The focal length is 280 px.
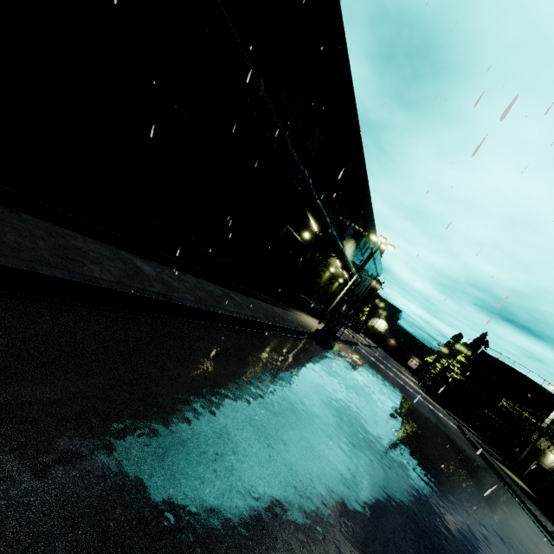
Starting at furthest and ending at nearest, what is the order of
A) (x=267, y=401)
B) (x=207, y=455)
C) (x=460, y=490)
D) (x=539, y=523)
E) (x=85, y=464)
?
(x=539, y=523)
(x=460, y=490)
(x=267, y=401)
(x=207, y=455)
(x=85, y=464)

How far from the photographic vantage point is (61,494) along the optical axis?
2.38 metres

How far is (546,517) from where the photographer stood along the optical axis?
17688 mm

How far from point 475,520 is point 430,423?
13.8m

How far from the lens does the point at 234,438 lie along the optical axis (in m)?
4.52

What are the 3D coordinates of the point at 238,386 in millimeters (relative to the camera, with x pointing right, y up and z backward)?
(-850, -2415, -6109)

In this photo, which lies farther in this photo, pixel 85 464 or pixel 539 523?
pixel 539 523

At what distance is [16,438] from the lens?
252 cm

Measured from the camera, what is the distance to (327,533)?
13.4 feet

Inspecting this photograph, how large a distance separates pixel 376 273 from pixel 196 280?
35.4m

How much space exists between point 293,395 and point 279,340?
434cm

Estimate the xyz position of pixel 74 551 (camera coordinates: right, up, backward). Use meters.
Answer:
(-1.56, -2.12, -2.13)

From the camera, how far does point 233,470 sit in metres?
3.91

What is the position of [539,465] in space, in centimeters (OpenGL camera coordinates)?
(2457, -1761, -2591)

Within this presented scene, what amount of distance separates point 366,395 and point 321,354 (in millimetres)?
3079

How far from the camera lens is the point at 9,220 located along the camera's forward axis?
516 centimetres

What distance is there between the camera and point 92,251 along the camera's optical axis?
21.0ft

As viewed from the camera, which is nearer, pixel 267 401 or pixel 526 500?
pixel 267 401

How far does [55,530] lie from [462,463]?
805 inches

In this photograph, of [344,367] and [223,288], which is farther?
[344,367]

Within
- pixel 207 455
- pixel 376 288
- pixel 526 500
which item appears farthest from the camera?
pixel 376 288

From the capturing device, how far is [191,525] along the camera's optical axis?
2.88m

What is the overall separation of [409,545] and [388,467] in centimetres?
278
